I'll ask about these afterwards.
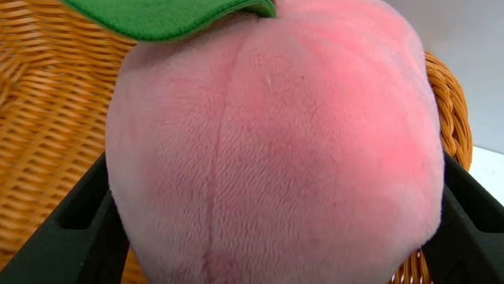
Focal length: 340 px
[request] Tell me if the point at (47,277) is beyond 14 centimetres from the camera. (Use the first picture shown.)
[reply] no
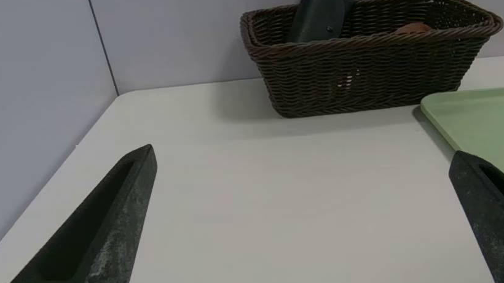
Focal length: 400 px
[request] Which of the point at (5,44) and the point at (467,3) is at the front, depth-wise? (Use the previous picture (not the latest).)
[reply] the point at (467,3)
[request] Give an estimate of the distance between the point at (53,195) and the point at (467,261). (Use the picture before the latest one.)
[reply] about 20.8 centimetres
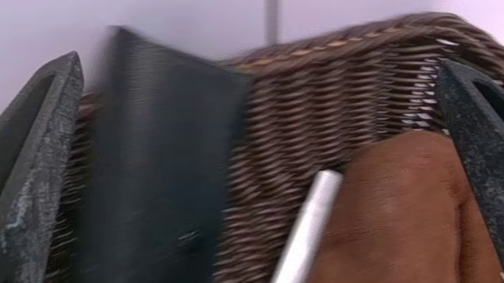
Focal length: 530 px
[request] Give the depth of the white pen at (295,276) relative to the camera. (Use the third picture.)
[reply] about 29.5 centimetres
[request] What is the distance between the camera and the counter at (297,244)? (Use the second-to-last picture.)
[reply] about 30.2 centimetres
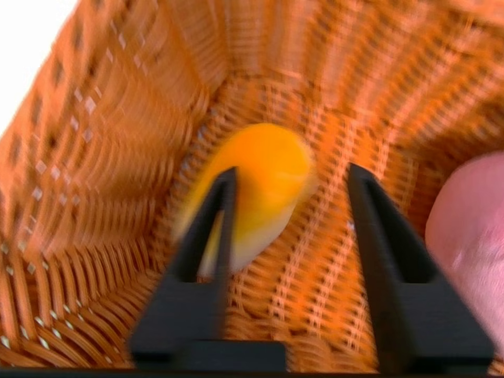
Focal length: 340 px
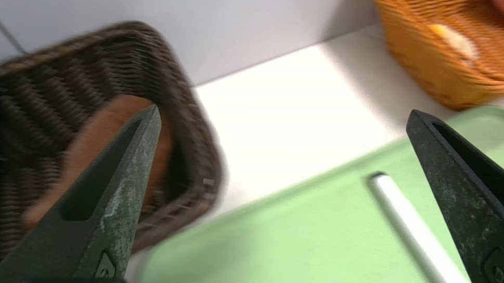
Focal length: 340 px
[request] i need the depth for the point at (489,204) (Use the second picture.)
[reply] about 9.6 centimetres
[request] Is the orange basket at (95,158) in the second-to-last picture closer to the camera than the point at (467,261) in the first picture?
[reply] no
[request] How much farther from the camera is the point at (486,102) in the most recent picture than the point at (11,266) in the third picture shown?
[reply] 24.1 centimetres
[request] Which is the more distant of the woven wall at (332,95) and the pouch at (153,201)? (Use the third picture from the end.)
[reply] the woven wall
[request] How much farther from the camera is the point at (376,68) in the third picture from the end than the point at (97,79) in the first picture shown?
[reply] 7.2 centimetres
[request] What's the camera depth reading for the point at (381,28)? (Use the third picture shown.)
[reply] about 28.5 centimetres
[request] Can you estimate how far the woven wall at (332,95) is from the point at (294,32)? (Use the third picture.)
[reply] about 4.5 centimetres
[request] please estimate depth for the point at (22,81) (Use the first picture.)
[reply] about 21.8 centimetres
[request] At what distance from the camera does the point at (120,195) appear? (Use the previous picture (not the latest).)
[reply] about 14.3 centimetres
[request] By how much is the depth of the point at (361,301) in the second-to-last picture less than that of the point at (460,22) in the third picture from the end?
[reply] 10.2 centimetres
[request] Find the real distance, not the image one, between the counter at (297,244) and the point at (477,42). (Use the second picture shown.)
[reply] about 31.3 centimetres
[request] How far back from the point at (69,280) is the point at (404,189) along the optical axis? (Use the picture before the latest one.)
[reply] about 7.2 centimetres
